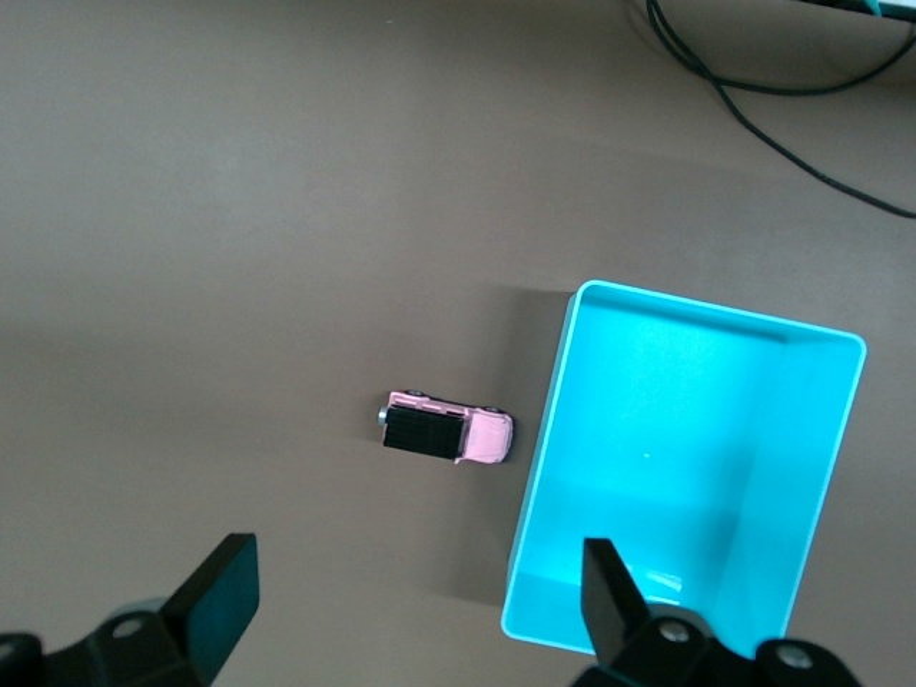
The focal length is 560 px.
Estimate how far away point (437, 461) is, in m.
0.56
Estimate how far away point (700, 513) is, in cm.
55.4
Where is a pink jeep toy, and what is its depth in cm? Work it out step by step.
Location: (421, 422)
Endpoints: (378, 413), (510, 442)
Apparent size = √((510 - 378)² + (442 - 413)²) = 135 px
Actual size ≈ 12.6 cm
Distance = focal length · actual size / apparent size = 560 · 12.6 / 135 = 52.3 cm
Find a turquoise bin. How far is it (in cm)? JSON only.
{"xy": [694, 415], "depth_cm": 54.5}
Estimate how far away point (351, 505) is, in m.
0.57
